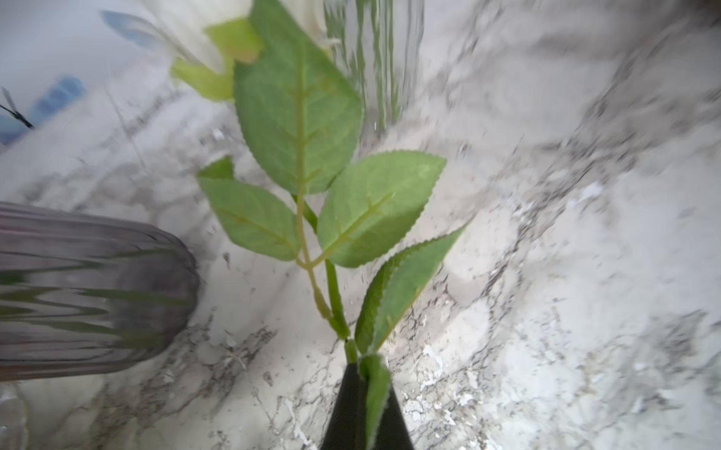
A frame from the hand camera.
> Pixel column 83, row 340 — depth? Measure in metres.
Depth: 0.148 m.
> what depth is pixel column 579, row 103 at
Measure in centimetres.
Roughly 22.5 cm.
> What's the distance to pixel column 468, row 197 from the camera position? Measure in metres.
It's roughly 0.214 m from the lens.
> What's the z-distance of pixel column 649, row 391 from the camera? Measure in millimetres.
Pixel column 649, row 391 sits about 168 mm away.
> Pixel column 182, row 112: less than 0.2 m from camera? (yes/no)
No
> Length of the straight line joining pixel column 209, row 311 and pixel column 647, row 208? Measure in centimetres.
35.8 cm or so.
